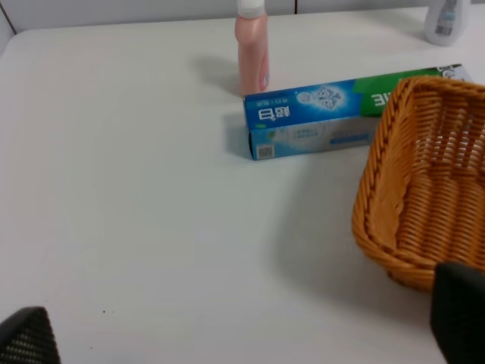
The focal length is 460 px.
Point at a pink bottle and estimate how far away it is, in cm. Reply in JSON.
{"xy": [251, 49], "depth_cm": 49.2}
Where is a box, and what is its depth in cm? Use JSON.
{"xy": [333, 114], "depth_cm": 45.0}
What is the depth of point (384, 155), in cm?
34.8
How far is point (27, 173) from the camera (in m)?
0.47
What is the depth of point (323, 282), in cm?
38.5
